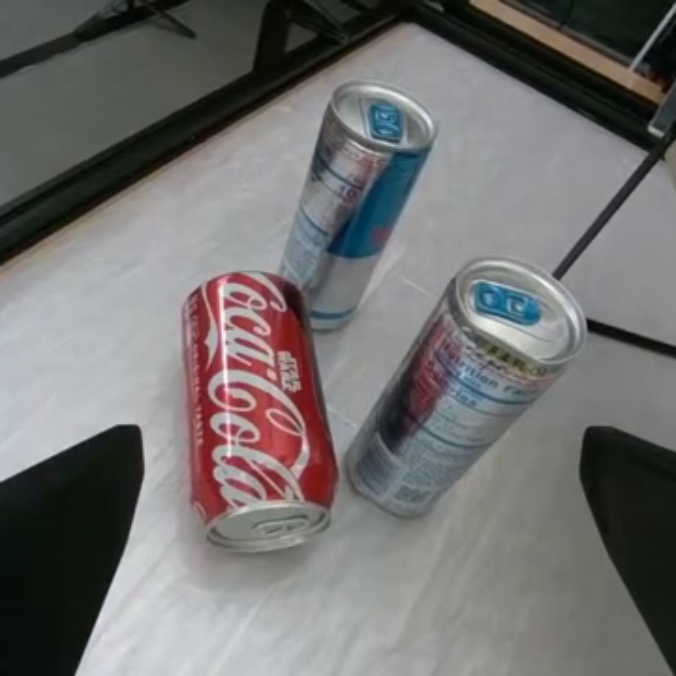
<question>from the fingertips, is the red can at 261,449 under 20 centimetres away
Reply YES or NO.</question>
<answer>YES</answer>
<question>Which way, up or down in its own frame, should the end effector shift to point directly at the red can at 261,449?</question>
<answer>down</answer>
